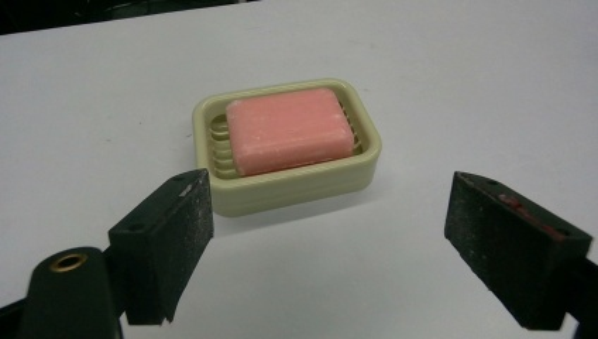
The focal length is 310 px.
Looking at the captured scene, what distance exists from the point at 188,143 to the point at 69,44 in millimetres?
189

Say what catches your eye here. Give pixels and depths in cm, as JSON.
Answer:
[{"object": "cream soap dish", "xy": [282, 188], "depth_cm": 19.4}, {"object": "pink soap bar", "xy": [288, 130], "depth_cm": 19.0}]

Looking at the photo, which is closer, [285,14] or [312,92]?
[312,92]

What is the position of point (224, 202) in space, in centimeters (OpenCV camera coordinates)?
(-4.6, 2.1, 19.2)

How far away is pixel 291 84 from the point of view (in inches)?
9.22

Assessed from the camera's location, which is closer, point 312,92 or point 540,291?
point 540,291

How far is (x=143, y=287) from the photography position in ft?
0.213

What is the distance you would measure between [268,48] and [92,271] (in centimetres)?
29.1

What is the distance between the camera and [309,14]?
1.151 ft

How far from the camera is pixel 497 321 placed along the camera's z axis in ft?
0.572

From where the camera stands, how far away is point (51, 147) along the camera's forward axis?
0.232m

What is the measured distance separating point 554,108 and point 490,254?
0.940 feet

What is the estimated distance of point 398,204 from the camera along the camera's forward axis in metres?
0.215

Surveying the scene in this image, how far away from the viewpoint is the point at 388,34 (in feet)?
1.098

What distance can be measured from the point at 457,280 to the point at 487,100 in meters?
0.178

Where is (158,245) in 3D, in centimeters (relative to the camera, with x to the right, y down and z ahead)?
(-3.0, 1.6, 6.5)

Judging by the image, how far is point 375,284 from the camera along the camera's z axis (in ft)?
0.602

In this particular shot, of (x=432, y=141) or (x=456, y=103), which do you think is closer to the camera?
(x=432, y=141)
